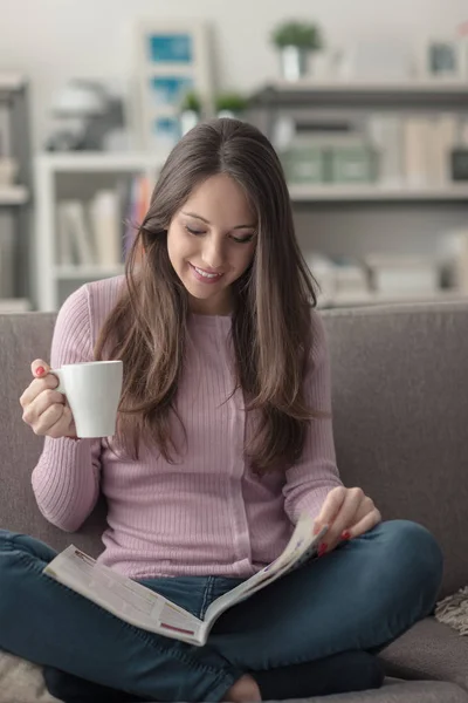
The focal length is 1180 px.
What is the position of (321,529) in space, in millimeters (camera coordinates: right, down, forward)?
(105, 214, 1417)

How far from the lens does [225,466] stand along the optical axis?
1.70 meters

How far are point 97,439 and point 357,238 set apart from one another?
3064 mm

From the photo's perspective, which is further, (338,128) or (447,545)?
(338,128)

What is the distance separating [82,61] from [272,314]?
2.91 metres

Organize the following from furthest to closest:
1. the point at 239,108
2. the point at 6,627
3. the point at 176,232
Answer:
the point at 239,108 → the point at 176,232 → the point at 6,627

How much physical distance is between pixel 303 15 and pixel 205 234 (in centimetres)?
308

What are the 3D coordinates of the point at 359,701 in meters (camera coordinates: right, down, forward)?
(0.15, 0.41, 1.38)

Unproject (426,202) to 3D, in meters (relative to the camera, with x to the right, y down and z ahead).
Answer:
(0.77, -0.59, 4.69)

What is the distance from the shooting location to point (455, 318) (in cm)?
196

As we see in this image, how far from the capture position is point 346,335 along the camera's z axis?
6.31ft

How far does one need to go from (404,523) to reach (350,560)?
83mm

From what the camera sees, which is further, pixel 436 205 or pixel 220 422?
pixel 436 205

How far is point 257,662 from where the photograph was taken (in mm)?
1455

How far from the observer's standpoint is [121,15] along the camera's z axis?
438cm

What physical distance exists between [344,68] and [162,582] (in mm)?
3227

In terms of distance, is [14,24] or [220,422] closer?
[220,422]

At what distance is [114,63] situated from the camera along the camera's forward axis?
174 inches

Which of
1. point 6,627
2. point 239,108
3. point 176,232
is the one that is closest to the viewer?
point 6,627

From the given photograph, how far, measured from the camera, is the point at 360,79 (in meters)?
4.42

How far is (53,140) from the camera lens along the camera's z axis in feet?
13.8

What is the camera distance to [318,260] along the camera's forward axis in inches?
172

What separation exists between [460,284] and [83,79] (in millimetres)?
1609
